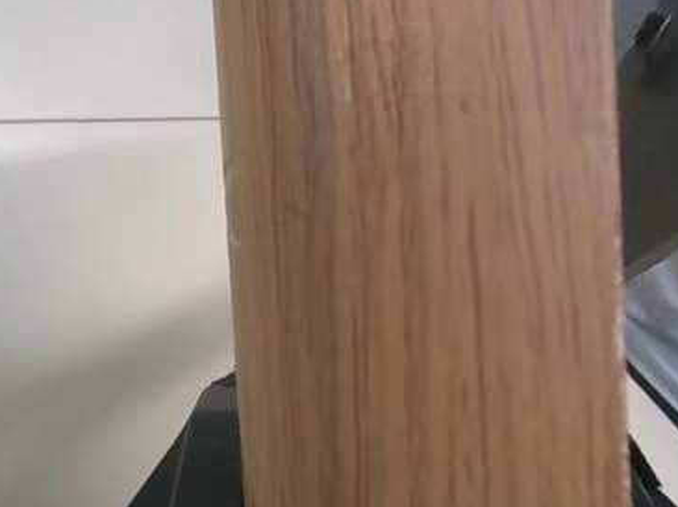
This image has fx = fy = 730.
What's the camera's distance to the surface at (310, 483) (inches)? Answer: Around 2 inches.
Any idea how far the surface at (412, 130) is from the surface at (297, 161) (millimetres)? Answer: It's about 9 millimetres.
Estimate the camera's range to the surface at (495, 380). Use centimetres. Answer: 6 centimetres.
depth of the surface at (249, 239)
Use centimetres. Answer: The surface at (249, 239) sits about 6 centimetres away.
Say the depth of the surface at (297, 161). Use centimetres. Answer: The camera is 6 centimetres from the surface at (297, 161).
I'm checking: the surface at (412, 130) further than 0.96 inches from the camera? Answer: Yes
